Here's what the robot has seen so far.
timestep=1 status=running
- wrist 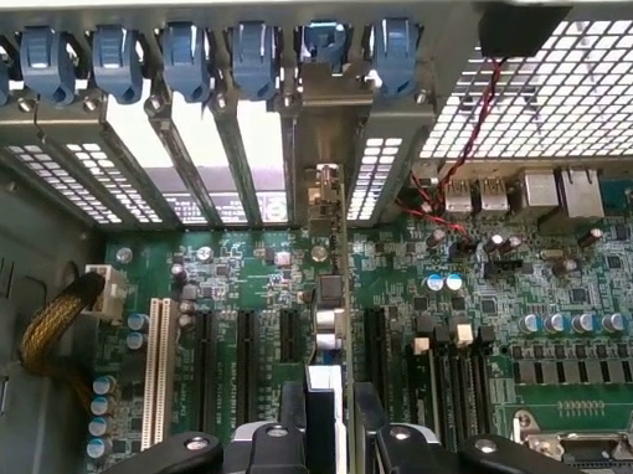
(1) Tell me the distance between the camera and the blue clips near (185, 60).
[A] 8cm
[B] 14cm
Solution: [B]
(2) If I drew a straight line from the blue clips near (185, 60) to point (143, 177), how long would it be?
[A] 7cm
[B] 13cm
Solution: [A]
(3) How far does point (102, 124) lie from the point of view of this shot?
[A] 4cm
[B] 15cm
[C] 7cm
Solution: [B]
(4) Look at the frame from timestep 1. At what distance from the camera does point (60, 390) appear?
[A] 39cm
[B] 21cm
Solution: [B]
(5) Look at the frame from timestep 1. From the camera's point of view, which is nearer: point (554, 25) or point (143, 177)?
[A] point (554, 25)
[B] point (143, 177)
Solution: [A]
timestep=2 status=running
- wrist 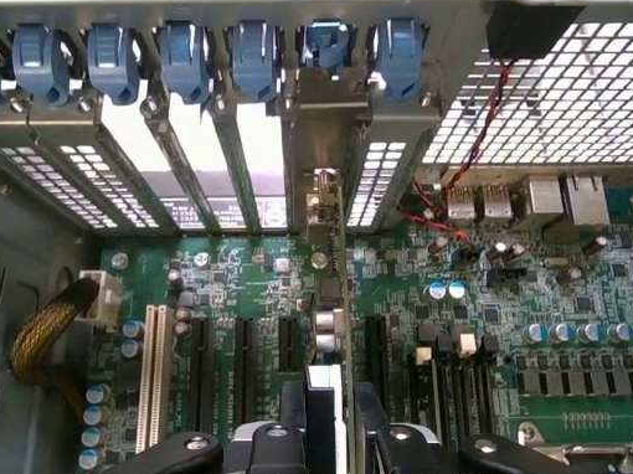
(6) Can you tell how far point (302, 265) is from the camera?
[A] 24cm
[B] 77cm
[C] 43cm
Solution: [A]
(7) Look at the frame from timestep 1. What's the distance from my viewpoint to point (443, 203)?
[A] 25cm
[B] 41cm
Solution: [A]
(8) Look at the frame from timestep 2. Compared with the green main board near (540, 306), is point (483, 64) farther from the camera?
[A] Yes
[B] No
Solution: [B]
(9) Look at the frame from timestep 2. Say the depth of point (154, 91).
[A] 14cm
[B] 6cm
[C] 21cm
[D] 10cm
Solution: [A]
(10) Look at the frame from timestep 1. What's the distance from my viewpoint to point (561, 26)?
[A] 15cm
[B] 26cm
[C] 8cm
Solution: [A]
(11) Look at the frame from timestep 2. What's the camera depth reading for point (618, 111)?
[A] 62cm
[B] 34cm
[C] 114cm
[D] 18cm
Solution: [D]
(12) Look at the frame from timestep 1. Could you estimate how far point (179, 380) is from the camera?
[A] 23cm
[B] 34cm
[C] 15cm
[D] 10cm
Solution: [A]
